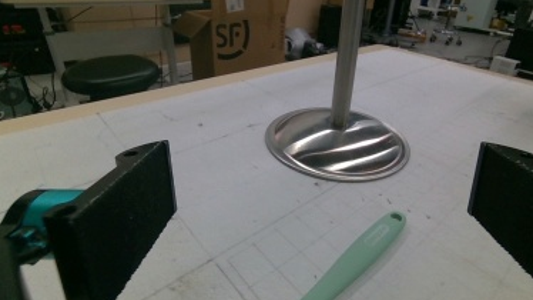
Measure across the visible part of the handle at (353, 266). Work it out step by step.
Real size ≈ 1.6 cm
Edges: (342, 255), (361, 274)
Size in the image = sqrt((361 - 342)^2 + (274 - 255)^2) = 27 px
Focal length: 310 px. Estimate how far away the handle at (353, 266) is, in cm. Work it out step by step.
Distance from the camera = focal length * real size / size in the image = 310 * 1.6 / 27 = 18.4 cm
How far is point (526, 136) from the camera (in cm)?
36.4
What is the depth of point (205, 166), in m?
0.275
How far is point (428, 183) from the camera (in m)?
0.272
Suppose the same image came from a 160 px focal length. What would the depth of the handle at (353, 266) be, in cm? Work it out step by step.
Distance from the camera = focal length * real size / size in the image = 160 * 1.6 / 27 = 9.5 cm
